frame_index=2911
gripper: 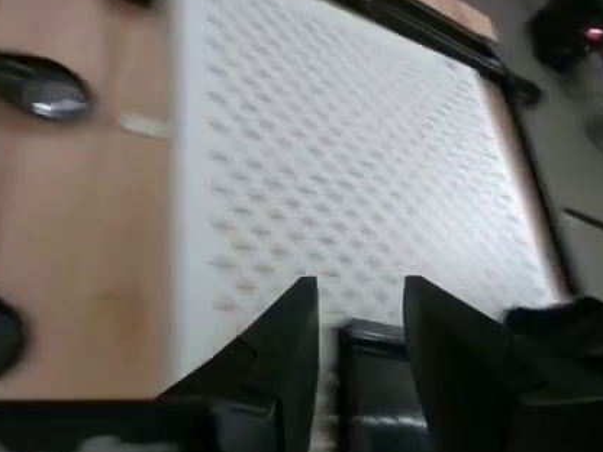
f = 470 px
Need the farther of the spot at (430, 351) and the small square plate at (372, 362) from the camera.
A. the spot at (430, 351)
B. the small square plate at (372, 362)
B.
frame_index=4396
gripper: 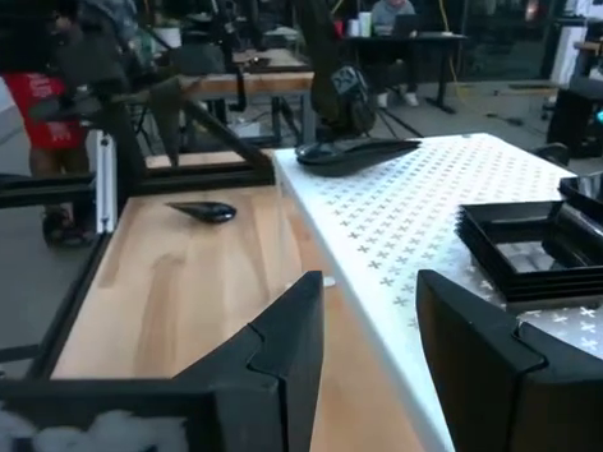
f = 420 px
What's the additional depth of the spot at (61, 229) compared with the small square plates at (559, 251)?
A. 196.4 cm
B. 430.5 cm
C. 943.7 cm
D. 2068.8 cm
A.
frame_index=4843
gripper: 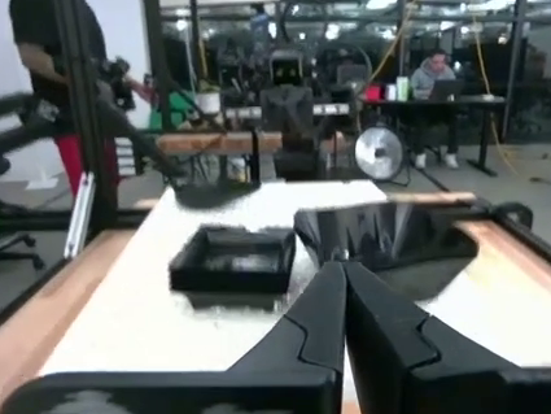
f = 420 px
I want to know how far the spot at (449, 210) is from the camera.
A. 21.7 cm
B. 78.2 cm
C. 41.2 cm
B.
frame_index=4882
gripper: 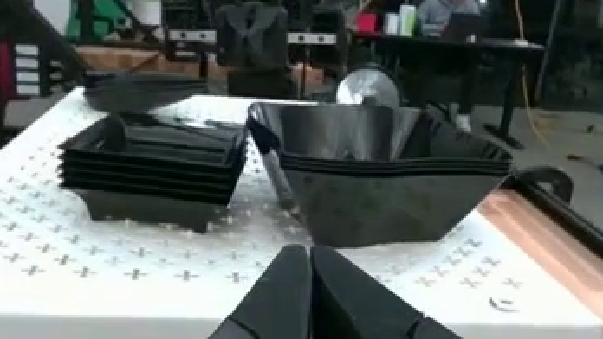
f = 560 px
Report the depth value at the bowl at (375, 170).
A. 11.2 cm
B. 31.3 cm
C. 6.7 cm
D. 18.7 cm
D.
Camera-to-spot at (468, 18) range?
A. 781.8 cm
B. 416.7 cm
B.
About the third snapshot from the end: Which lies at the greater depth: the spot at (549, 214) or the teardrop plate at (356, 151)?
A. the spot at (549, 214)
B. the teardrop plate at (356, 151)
B.
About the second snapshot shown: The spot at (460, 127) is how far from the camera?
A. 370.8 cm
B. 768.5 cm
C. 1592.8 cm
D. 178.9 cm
A.
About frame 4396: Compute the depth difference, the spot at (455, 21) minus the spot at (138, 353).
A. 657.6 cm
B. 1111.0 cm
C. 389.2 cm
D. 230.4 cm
C.
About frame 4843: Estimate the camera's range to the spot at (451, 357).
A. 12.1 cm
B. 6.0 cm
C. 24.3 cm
B.
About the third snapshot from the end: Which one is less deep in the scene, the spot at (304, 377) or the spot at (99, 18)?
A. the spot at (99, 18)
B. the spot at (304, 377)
B.
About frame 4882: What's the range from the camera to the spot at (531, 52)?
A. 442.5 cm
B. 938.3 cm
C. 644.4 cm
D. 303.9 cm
A.
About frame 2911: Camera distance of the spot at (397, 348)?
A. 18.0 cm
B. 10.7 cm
A.
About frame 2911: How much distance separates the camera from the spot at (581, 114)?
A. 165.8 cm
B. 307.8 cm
B.
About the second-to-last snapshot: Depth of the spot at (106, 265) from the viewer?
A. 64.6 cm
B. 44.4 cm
A.
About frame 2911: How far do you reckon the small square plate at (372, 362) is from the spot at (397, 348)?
1.4 cm
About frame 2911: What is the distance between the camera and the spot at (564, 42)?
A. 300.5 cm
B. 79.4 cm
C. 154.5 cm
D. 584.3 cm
A.
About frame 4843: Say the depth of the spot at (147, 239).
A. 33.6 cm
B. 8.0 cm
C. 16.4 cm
A.
